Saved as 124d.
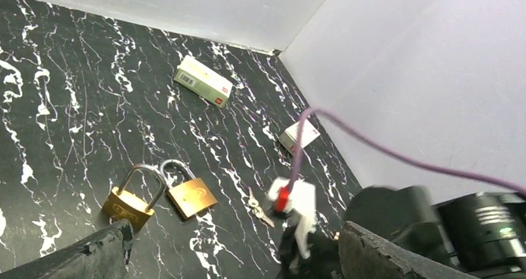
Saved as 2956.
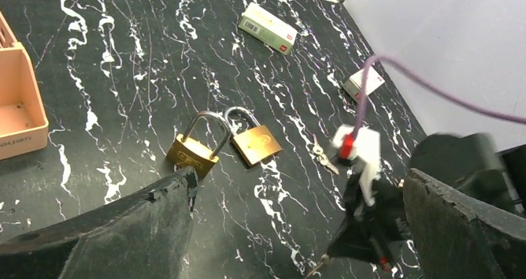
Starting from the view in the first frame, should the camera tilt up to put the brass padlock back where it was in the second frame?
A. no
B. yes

A

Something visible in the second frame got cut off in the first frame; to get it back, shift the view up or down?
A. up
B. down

B

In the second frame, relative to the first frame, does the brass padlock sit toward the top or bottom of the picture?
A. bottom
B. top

B

